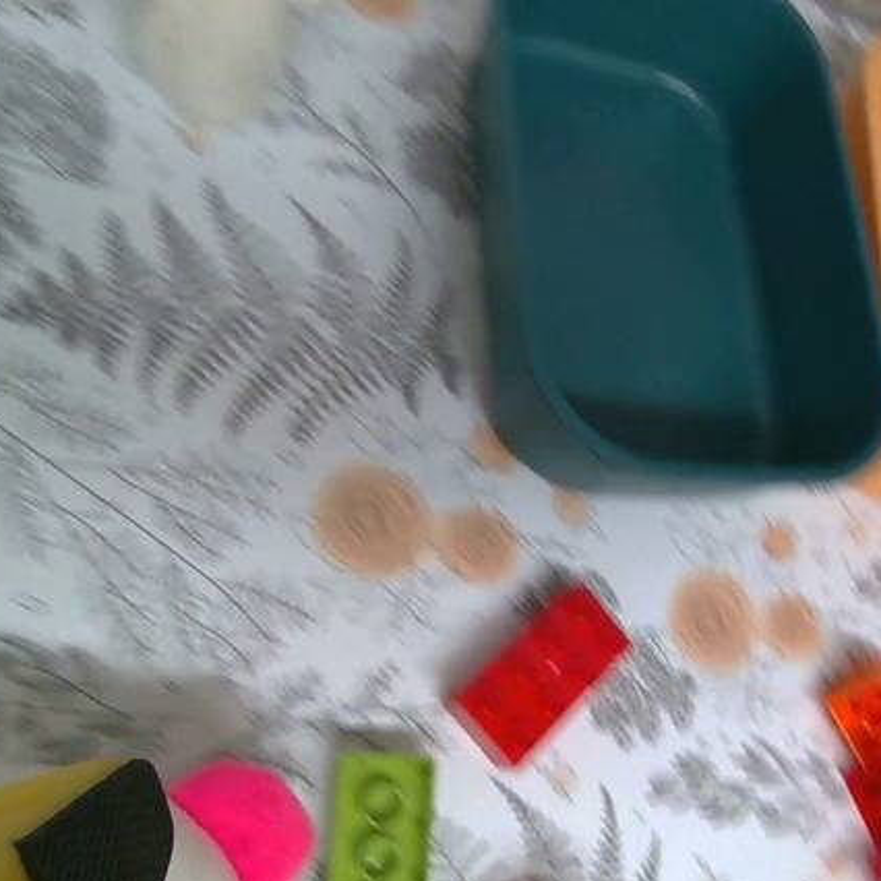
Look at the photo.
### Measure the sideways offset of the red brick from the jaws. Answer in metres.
0.003 meters to the left

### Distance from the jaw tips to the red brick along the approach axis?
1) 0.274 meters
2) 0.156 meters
2

